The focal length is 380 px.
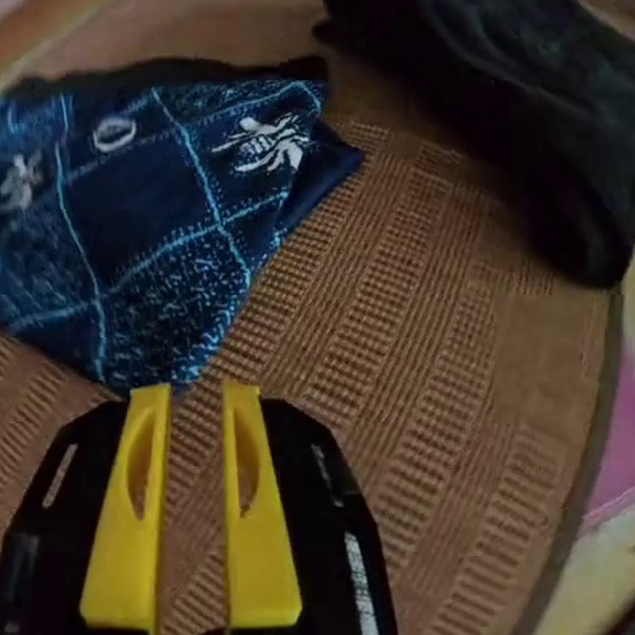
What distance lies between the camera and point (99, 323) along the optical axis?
0.229 m

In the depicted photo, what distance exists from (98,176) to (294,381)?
0.249 m

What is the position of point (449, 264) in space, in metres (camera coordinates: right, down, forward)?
(0.089, -0.037, 0.253)

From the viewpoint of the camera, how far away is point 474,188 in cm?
28.2

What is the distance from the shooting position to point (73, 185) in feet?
0.942

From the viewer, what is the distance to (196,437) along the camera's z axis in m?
0.203

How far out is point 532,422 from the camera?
0.208 metres

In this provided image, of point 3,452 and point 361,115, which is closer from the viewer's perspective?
point 3,452

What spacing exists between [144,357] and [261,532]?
0.601 ft

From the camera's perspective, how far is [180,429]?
0.675ft

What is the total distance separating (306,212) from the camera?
10.59 inches

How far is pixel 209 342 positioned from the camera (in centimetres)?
22.5

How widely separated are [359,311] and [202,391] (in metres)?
0.109

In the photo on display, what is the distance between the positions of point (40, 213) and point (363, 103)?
311 millimetres

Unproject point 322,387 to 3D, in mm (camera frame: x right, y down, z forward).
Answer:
(3, 40, 218)

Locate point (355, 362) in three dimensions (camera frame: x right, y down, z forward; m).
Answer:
(0.023, 0.025, 0.225)

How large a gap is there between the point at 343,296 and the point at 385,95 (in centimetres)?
22.2

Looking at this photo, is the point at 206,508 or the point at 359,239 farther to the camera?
the point at 359,239

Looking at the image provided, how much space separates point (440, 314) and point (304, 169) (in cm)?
14.0

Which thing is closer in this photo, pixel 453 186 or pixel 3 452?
pixel 3 452

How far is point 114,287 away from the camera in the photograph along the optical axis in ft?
0.786
